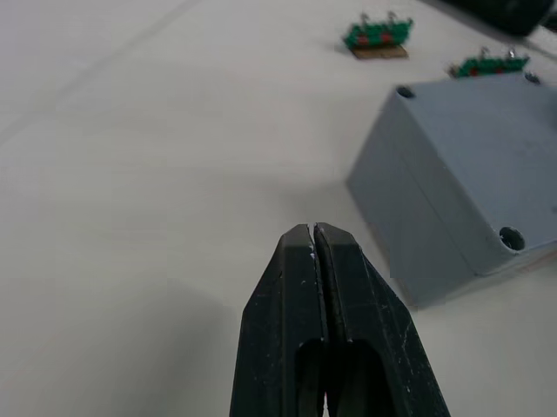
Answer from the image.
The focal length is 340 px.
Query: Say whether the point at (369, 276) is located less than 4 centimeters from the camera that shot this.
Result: No
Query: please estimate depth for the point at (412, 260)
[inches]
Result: 5.4 inches or so.
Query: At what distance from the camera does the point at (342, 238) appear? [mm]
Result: 80 millimeters or so.
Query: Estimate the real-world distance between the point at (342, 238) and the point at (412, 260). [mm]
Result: It comes to 70 millimeters.
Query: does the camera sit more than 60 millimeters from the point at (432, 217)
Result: Yes
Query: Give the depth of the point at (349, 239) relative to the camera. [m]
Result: Roughly 0.079 meters from the viewpoint.
